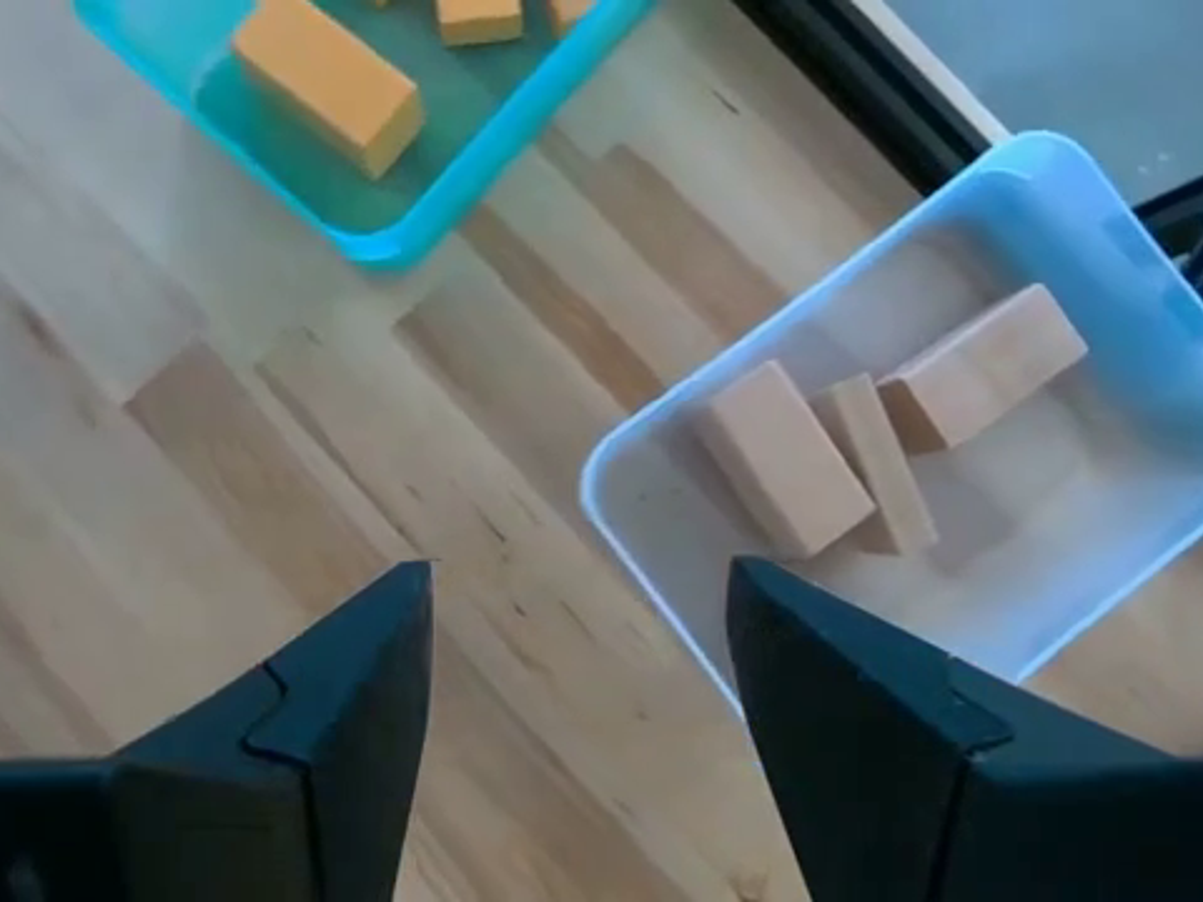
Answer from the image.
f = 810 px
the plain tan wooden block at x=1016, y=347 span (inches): 2.5
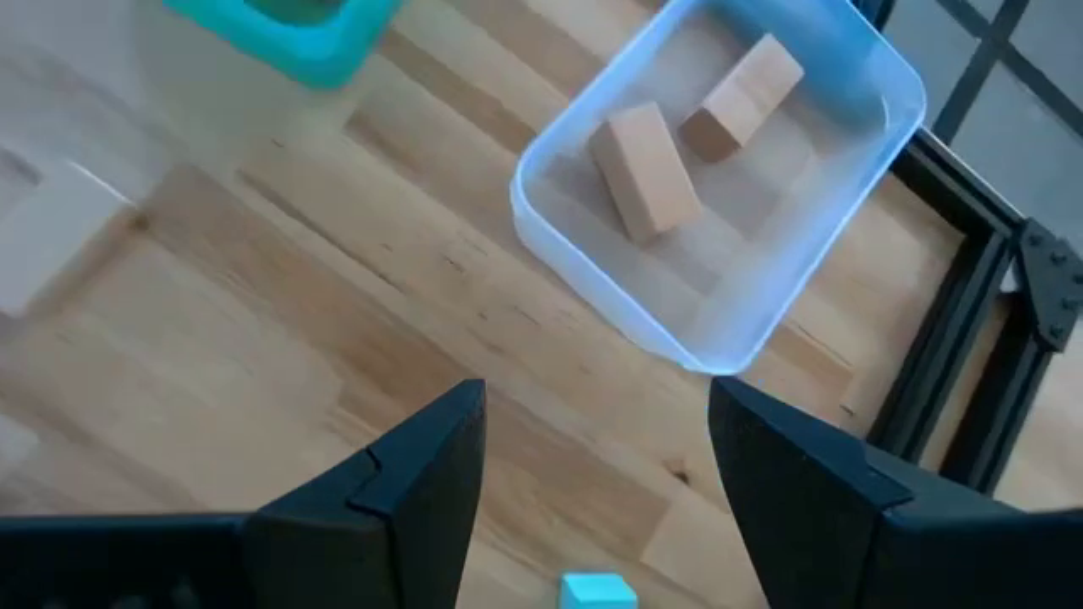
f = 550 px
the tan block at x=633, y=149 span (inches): 2.4
